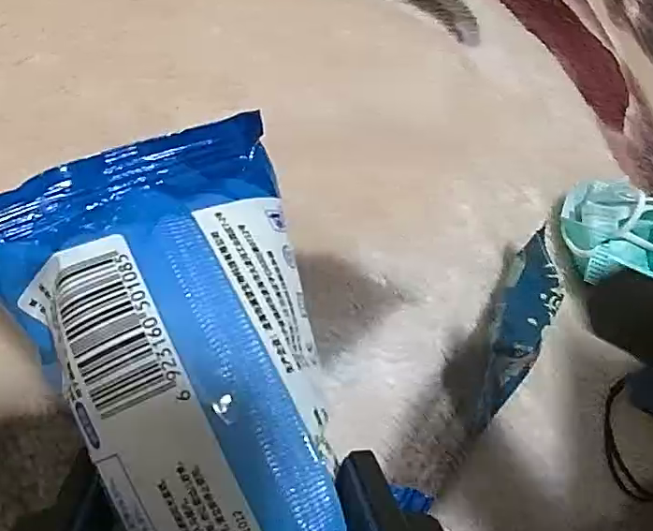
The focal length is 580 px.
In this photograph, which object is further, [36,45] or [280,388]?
[36,45]

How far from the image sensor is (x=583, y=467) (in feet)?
0.653

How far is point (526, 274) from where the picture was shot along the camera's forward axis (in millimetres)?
199

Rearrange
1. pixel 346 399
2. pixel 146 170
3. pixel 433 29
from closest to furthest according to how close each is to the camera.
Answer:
pixel 146 170
pixel 346 399
pixel 433 29

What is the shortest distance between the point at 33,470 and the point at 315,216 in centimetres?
11.1

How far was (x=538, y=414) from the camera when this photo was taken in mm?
198

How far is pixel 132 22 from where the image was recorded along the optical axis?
206mm

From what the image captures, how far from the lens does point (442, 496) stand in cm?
16.1

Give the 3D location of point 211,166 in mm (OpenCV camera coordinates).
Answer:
(-24, -21, 119)

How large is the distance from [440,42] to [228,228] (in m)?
0.195

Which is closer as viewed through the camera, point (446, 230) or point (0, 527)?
point (0, 527)

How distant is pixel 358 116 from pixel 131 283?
0.142 metres

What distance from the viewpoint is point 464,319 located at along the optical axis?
192 millimetres

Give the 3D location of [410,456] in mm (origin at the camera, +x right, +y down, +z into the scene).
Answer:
(25, 54, 158)

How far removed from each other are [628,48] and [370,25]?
1.009 ft

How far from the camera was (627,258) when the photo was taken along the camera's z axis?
232 mm

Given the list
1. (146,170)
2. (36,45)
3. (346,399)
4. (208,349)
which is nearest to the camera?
(208,349)

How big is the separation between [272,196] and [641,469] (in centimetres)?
20.3

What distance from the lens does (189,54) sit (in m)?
0.205

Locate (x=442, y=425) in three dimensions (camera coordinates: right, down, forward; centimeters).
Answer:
(3.7, 4.8, 17.0)

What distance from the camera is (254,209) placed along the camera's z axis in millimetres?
114

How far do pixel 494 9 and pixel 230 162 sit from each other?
0.247 meters

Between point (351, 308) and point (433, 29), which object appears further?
point (433, 29)
